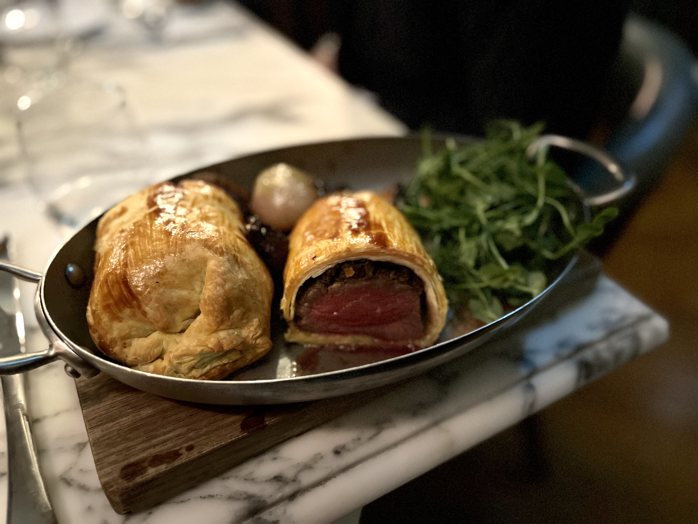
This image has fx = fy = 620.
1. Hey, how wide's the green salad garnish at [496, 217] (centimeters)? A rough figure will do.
Approx. 12 centimeters
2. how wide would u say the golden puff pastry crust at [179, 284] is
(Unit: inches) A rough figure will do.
Approx. 3 inches
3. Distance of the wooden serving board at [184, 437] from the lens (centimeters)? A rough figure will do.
Approx. 28 centimeters
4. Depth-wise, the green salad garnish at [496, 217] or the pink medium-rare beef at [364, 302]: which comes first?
The pink medium-rare beef
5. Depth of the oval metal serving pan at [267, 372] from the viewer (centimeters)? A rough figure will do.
Approx. 32 centimeters
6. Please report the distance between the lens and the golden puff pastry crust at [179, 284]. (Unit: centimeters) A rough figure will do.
Approx. 30 centimeters
